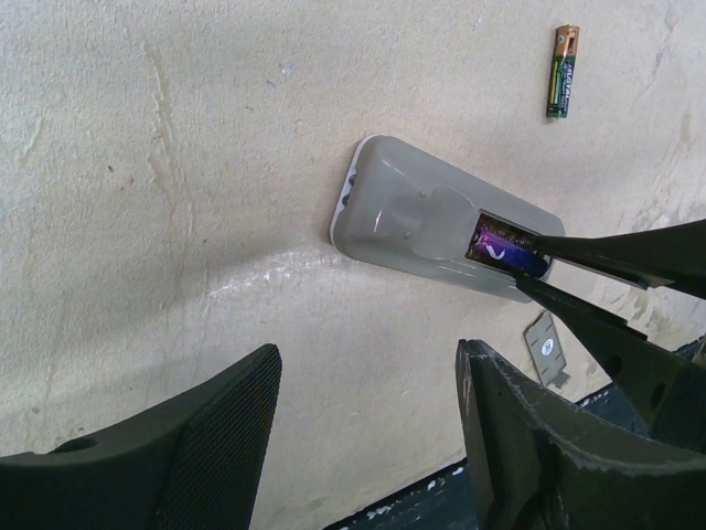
What's the forward offset of the little dark stick battery at pixel <566, 33> from the fingertips along the tool axis? In centimetres, please. around 15.3 cm
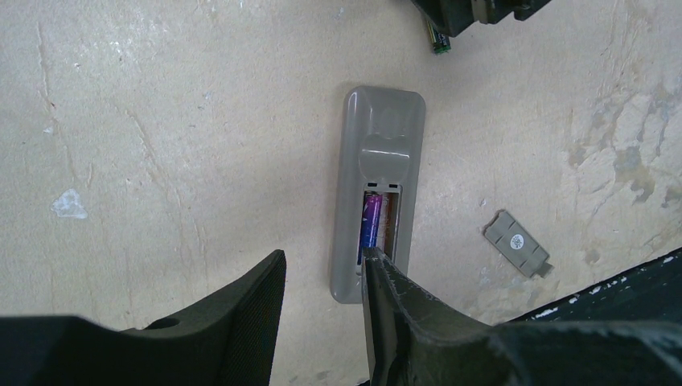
What's the forward offset of the purple battery at pixel <372, 199> from the fingertips along the tool axis? In centimetres, please. around 5.3 cm
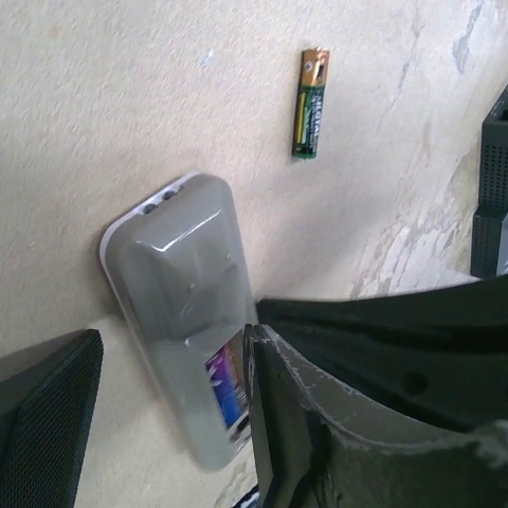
What's the forward offset of the little dark stick battery at pixel <314, 57> from the fingertips along the tool axis? In centimetres, please. around 9.4 cm
